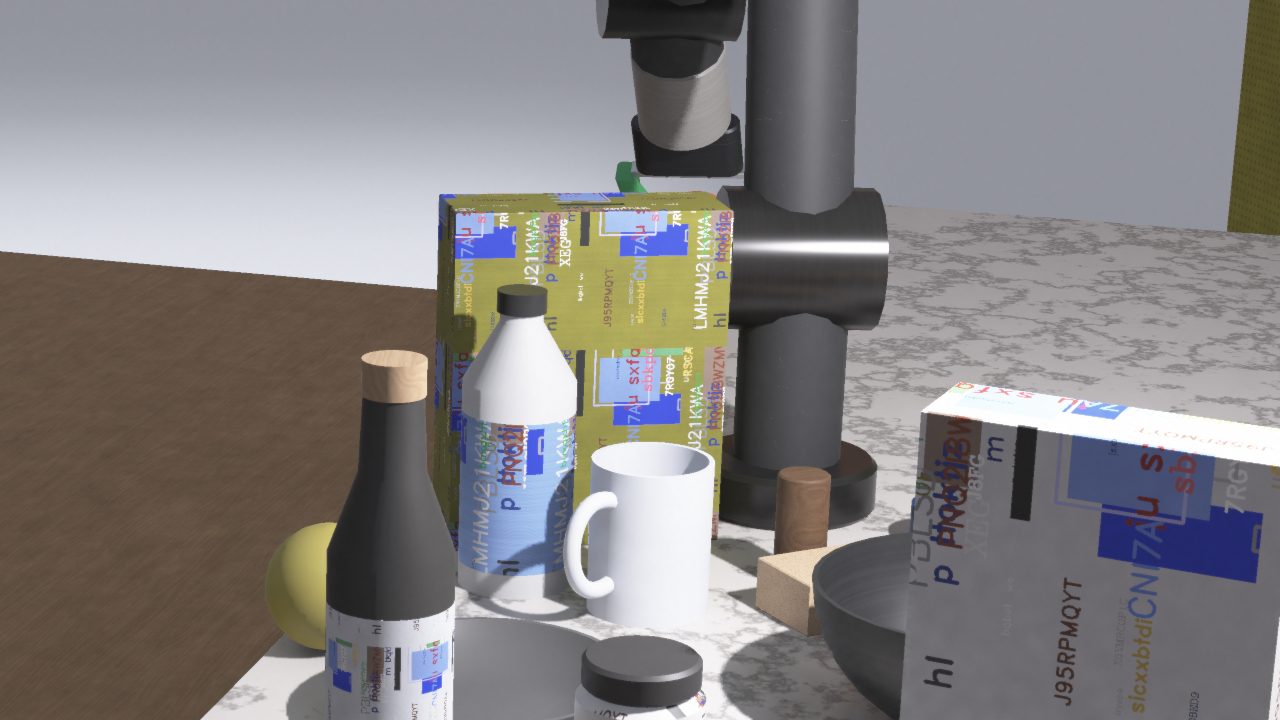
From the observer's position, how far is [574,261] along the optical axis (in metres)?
1.612

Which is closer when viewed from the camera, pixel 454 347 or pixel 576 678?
pixel 576 678

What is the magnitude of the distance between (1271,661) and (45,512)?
3.540 metres

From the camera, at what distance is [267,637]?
3889mm

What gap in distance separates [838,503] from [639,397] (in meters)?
0.160

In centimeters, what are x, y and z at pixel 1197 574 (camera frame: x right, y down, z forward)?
(23.8, 9.2, 111.7)

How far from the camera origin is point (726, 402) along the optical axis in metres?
2.005

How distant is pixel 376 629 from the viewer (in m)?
1.193

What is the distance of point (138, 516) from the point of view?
4412 millimetres

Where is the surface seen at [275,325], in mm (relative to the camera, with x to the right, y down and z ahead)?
(-798, -75, 5718)

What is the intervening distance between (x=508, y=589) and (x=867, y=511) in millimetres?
290

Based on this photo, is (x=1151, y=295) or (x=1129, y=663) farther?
(x=1151, y=295)

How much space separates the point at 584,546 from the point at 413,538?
1.565 ft

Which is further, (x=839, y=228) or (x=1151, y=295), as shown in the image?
(x=1151, y=295)

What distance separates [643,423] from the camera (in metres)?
1.650

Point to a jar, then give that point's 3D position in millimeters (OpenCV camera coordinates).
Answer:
(640, 680), at (0, 143, 1163)

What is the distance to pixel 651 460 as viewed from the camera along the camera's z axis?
61.78 inches

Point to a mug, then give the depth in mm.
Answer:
(644,535), 1509 mm

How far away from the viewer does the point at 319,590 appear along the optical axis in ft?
4.693
